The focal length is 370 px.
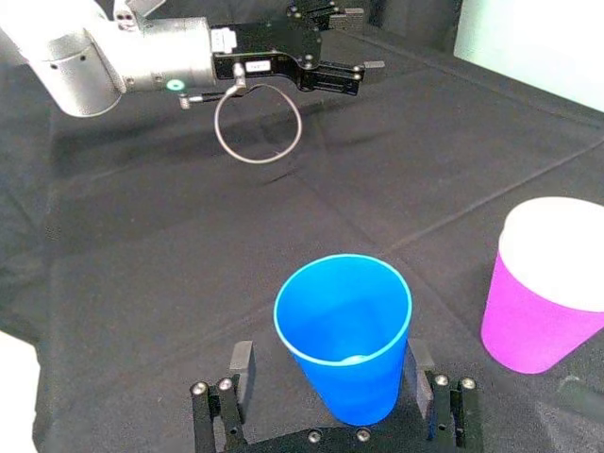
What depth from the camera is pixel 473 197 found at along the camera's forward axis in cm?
34.2

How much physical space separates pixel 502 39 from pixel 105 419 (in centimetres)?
95.1

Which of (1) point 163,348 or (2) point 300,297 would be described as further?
(1) point 163,348

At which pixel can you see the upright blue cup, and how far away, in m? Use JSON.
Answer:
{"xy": [343, 331], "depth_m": 0.217}

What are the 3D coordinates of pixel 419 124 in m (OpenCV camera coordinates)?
(0.136, -0.130, 0.444)

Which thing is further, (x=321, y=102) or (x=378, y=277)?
(x=321, y=102)

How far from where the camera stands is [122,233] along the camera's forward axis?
348 mm

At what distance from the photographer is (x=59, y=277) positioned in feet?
1.03

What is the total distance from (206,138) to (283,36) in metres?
0.18

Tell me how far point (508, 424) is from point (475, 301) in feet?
0.27

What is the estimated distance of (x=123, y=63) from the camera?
0.986 ft

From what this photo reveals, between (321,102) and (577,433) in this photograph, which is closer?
(577,433)

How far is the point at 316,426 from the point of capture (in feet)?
0.70

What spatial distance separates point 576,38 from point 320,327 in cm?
77.8

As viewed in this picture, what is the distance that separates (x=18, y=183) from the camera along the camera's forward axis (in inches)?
26.69

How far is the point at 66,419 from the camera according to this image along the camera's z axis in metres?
0.23

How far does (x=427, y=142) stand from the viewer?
41.4 centimetres

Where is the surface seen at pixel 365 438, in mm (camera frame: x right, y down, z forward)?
(20, 68, 121)
